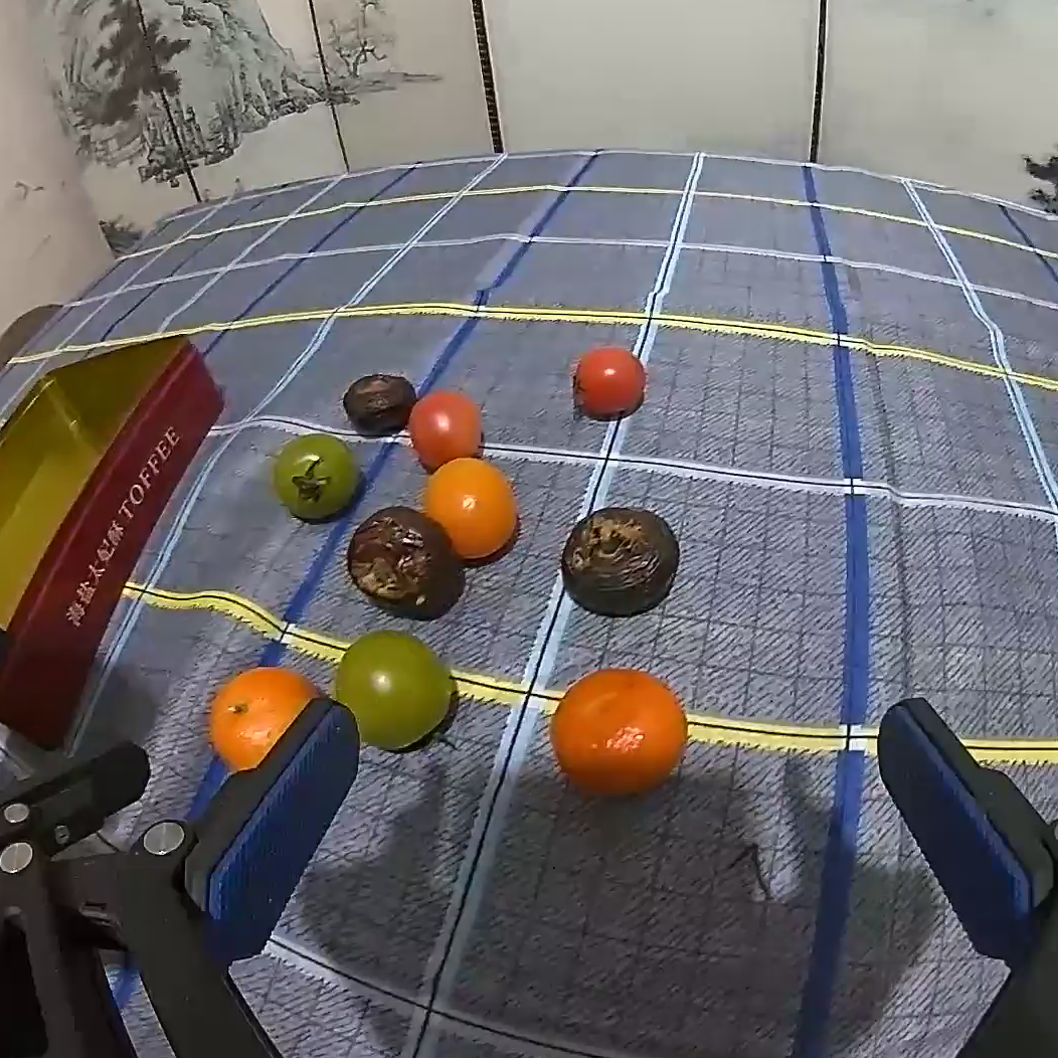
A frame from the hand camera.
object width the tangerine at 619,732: 4 cm
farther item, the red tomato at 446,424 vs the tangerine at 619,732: the red tomato
